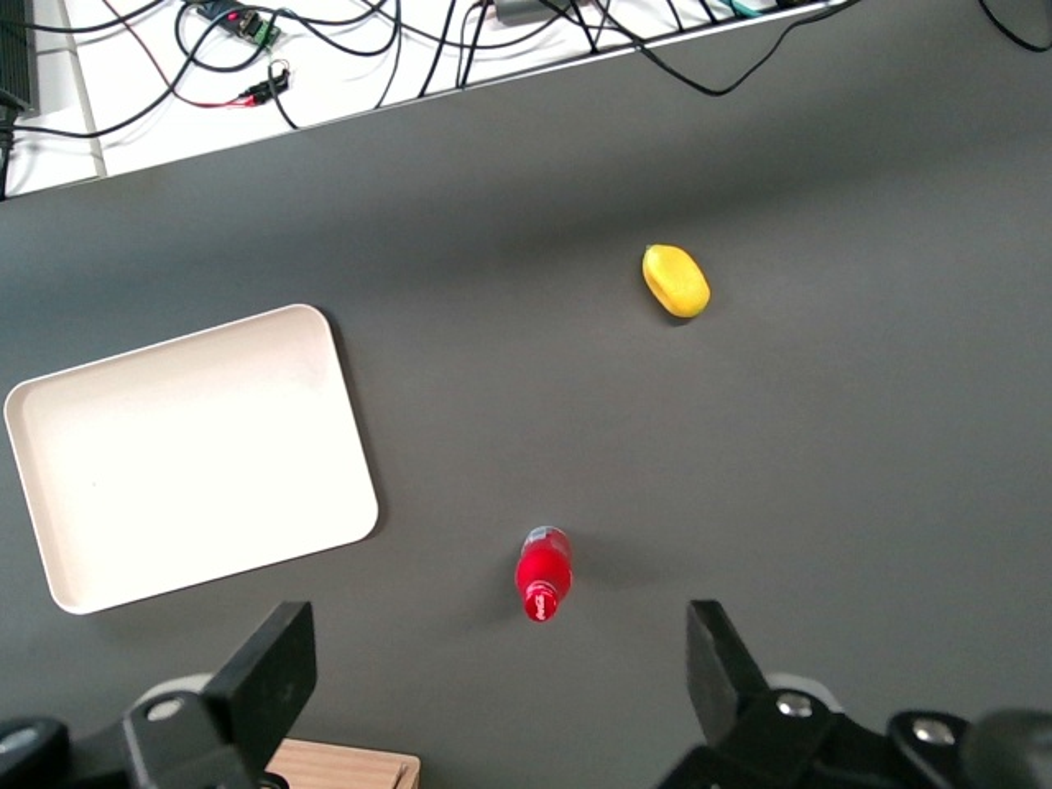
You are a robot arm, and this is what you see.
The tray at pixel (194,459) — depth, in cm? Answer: 68.5
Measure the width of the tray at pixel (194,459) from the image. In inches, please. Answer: 14.4
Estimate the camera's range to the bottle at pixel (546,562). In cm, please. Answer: 56.2
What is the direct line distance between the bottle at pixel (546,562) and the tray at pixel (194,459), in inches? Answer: 16.0
